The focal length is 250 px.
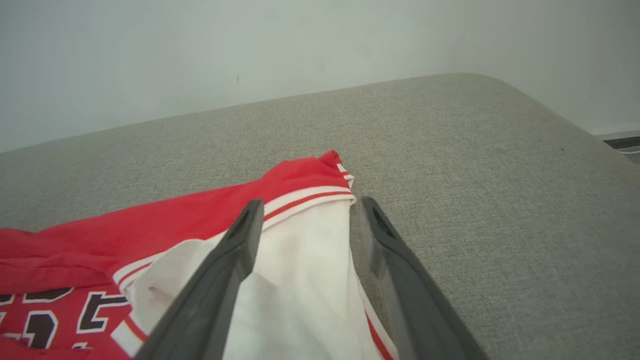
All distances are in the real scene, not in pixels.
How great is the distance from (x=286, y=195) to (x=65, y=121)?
0.71 meters

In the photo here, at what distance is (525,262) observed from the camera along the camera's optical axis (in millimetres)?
142

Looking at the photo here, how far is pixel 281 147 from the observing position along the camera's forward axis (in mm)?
252

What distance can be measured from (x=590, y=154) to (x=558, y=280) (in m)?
0.14

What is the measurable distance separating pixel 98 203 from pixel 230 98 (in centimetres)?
37.7

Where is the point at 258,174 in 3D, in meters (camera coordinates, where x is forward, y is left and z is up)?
(0.224, 0.057, 0.021)

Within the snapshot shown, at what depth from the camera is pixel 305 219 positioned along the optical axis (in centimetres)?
16.5

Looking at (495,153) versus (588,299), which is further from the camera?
(495,153)

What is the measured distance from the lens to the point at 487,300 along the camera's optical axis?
131mm

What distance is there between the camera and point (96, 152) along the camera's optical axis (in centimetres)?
31.0

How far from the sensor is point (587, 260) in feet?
0.45

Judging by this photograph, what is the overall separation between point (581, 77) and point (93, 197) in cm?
87.9

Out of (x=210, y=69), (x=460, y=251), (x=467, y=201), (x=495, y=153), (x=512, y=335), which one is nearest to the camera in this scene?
(x=512, y=335)

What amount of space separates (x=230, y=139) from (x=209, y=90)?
315 millimetres

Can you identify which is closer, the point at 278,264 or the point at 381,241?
the point at 381,241

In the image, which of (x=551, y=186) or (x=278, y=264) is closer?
(x=278, y=264)

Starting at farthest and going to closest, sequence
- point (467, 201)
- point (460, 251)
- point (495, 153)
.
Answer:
point (495, 153) → point (467, 201) → point (460, 251)

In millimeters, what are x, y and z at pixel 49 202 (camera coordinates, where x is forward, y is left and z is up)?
(240, 283, -5)

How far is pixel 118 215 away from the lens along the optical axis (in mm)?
200

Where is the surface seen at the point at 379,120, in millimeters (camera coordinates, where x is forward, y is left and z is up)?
(273, -65, 87)

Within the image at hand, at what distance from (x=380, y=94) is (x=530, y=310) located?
28.8cm

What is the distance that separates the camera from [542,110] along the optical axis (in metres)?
0.26

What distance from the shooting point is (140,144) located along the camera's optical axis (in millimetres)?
308
